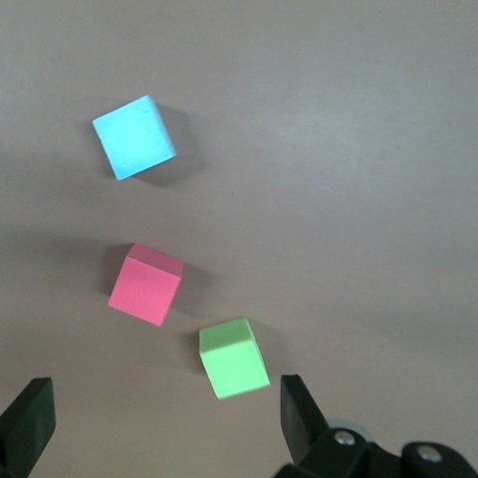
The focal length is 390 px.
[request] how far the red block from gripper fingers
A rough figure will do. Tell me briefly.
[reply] 24 cm from the fingertips.
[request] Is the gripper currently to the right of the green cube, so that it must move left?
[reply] Nope
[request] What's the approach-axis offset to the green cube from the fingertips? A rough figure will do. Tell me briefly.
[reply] 24 cm ahead.
